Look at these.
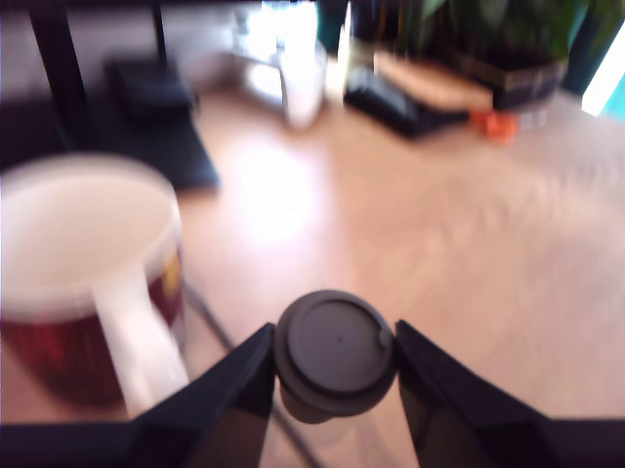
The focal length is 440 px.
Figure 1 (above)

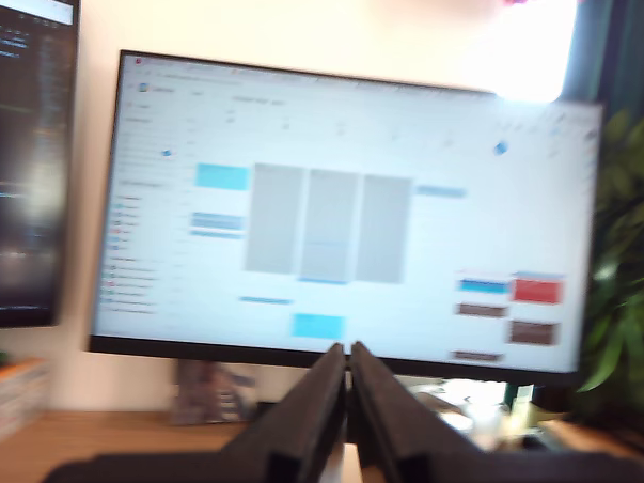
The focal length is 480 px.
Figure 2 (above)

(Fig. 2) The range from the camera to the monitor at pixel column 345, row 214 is 21 inches.
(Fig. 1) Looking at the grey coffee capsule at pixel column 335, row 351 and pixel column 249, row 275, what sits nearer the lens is the grey coffee capsule at pixel column 335, row 351.
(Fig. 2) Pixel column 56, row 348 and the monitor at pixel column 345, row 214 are 16 inches apart.
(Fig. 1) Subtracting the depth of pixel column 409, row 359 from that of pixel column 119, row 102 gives 14 inches.
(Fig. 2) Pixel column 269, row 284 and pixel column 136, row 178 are 7 inches apart.
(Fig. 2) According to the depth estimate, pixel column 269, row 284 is 21 inches from the camera.
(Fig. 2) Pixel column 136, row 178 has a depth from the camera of 20 inches.
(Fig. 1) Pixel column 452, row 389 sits 4 inches from the camera.
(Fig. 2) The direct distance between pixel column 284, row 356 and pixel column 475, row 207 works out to 11 inches.
